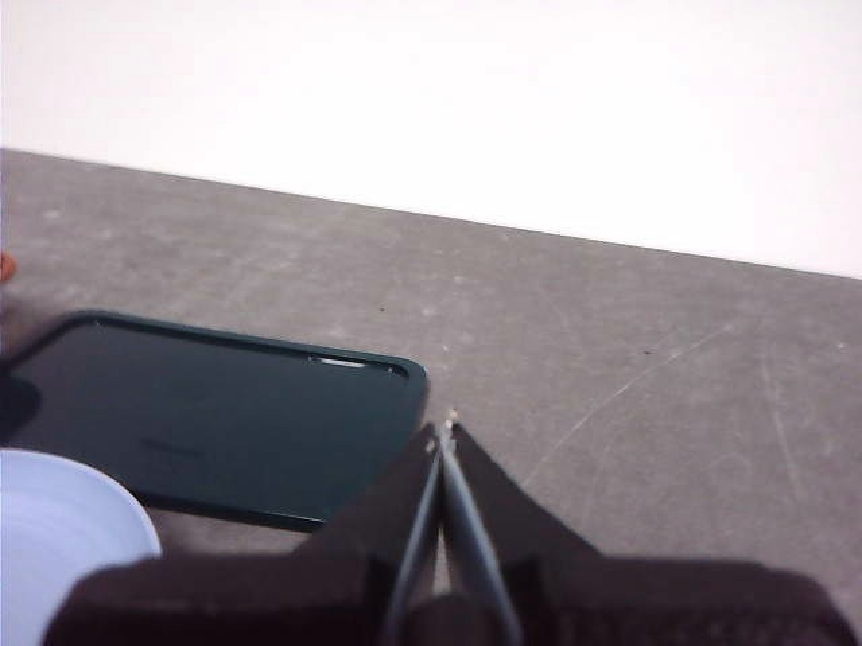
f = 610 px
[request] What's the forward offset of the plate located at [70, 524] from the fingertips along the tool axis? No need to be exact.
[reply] 13 cm
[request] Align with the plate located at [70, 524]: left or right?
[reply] Left
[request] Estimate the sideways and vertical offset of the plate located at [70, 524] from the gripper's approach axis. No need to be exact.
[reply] Left 17 cm, then down 12 cm
